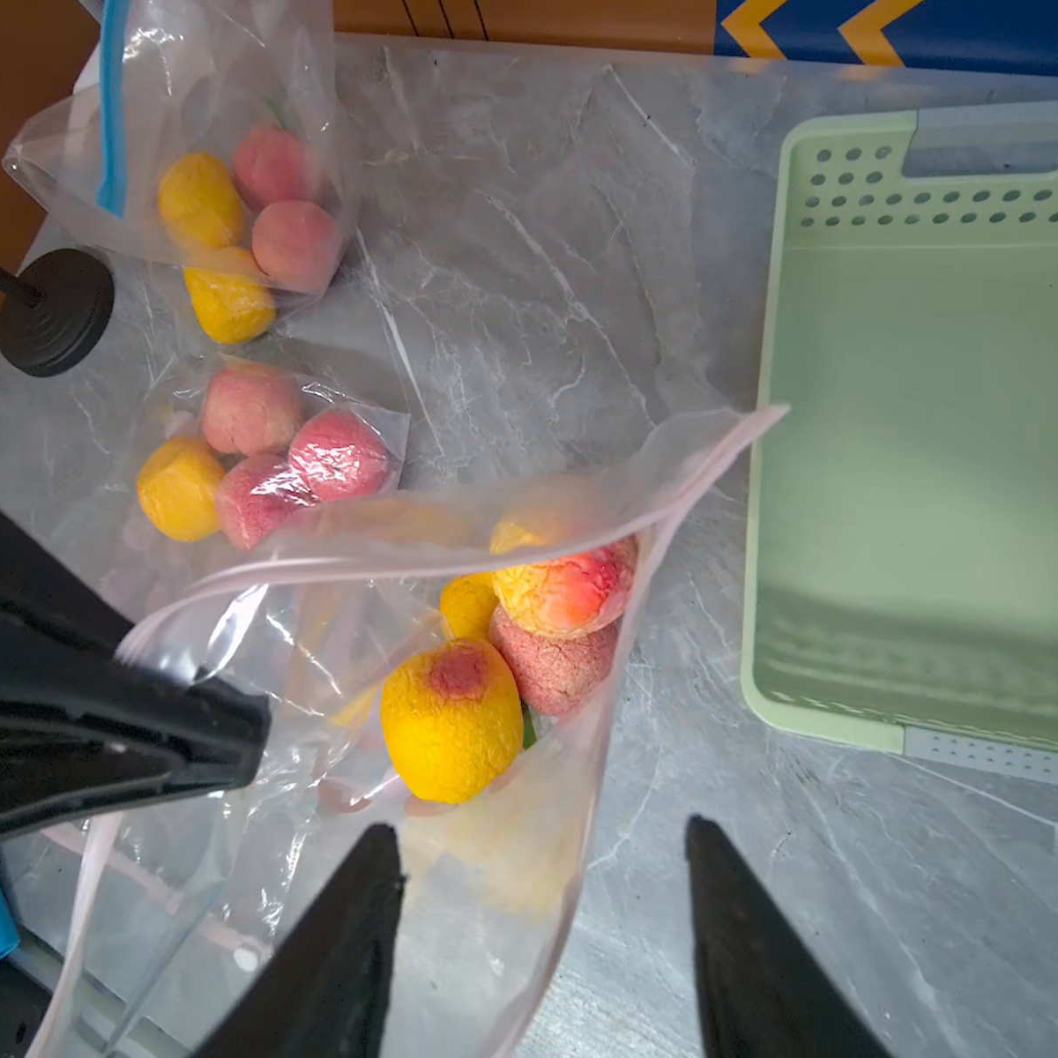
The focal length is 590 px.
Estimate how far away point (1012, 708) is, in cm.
30.5
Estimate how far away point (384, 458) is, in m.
0.393
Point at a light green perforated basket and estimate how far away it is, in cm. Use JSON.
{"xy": [1045, 582], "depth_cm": 31.4}
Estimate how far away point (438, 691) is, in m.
0.258
